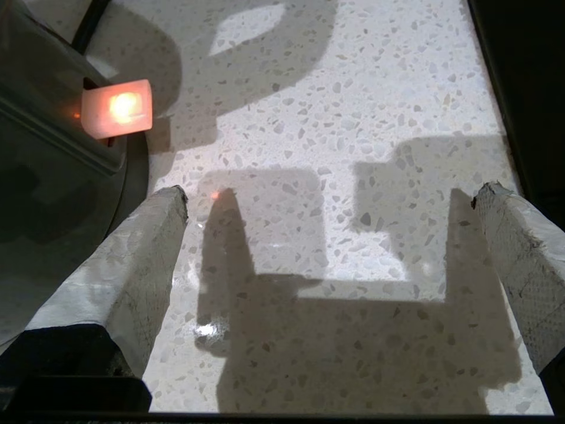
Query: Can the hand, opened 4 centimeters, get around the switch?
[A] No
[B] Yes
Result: [B]
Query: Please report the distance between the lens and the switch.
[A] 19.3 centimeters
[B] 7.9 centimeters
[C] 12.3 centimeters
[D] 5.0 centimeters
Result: [C]
